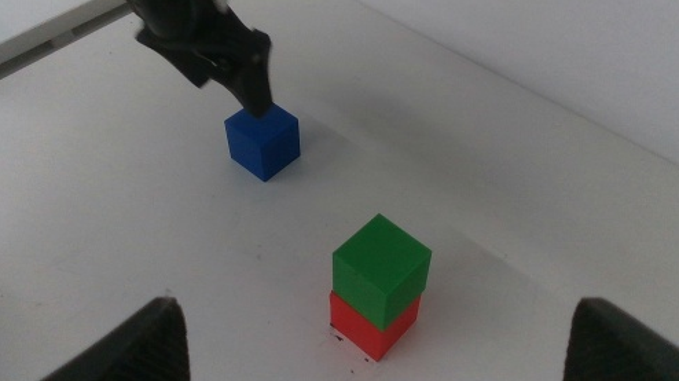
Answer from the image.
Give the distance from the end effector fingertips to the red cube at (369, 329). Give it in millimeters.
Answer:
The gap is 349 mm.
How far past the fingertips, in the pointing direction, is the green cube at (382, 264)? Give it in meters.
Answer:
Looks like 0.275 m.
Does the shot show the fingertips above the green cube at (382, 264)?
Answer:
No.
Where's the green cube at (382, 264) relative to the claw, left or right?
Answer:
Right.
